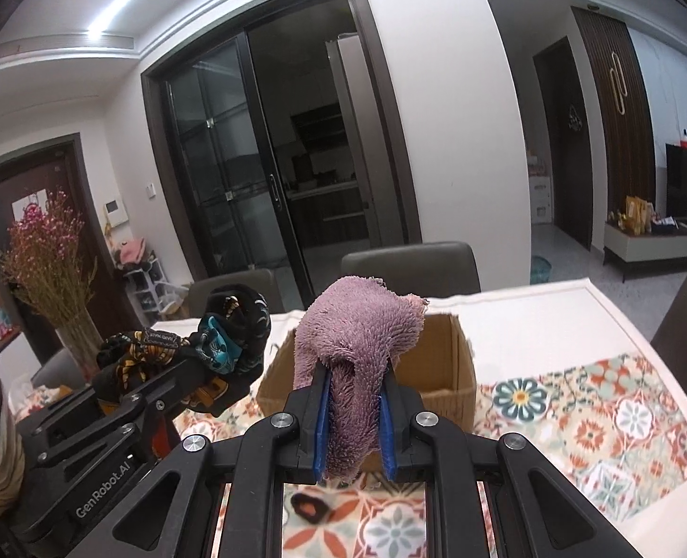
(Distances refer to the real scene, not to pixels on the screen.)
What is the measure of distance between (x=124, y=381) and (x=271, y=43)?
327.9cm

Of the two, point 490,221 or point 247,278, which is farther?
point 490,221

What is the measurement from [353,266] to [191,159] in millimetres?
1573

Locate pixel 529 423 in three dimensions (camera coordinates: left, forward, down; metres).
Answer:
(-0.263, 0.314, 0.204)

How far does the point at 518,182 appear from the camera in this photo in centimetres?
119.0

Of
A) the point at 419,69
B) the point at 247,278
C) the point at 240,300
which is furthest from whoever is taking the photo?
the point at 419,69

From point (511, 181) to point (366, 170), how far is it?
808mm

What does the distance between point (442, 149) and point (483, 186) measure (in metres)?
0.267

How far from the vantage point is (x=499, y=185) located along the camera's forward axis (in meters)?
1.226

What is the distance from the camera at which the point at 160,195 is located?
169.1cm

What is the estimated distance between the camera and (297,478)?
67 mm

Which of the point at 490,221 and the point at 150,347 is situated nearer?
the point at 150,347

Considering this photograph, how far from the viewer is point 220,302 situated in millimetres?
173

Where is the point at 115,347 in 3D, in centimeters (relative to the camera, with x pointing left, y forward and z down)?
(12.9, 12.3, 3.7)

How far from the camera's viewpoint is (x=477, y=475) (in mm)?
61

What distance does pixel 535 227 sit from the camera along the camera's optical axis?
2926mm

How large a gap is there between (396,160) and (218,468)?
1423mm

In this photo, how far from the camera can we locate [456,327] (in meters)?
0.339

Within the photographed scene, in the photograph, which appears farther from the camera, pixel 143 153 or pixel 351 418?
pixel 143 153

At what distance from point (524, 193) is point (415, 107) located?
0.675 meters

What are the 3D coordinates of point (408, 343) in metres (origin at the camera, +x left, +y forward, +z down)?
(-0.027, 0.118, 0.027)

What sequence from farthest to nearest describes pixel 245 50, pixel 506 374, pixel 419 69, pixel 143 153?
pixel 143 153
pixel 245 50
pixel 419 69
pixel 506 374

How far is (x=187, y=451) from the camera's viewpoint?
6.1 cm
